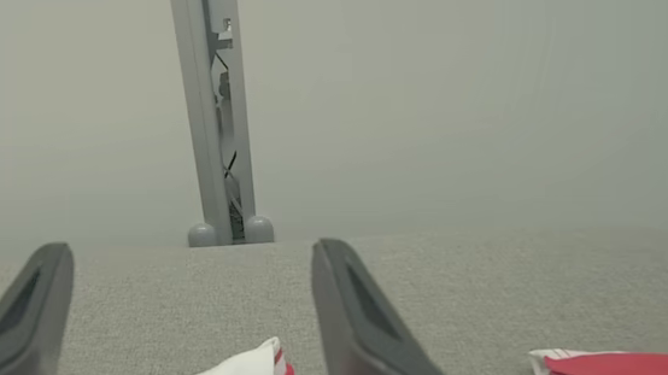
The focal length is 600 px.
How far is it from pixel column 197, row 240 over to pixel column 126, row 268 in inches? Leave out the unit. 13.1
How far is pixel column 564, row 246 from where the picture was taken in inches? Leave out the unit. 19.3
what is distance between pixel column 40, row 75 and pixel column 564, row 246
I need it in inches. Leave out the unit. 22.7
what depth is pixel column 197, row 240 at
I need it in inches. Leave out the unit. 31.0
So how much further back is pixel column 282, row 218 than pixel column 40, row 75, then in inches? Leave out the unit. 5.3
